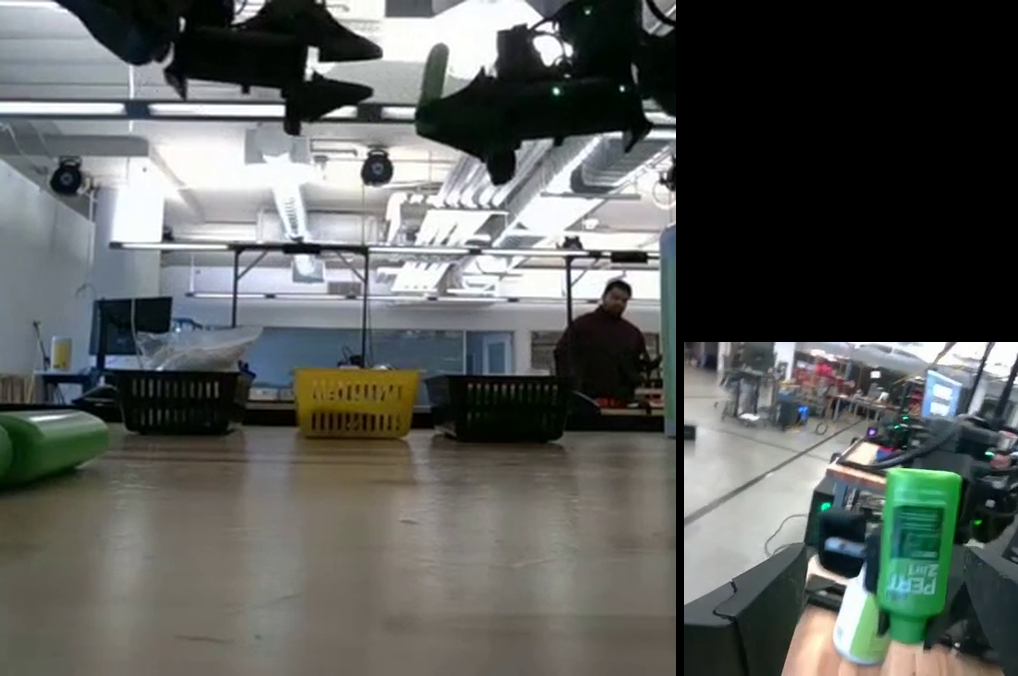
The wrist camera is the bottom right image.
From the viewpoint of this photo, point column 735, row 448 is 444 cm away.
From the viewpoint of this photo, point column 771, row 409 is 574 cm away.
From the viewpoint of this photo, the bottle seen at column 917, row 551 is 16 cm away.
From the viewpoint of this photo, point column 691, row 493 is 288 cm away.
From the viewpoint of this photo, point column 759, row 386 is 556 cm away.
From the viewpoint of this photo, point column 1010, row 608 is 8 cm away.
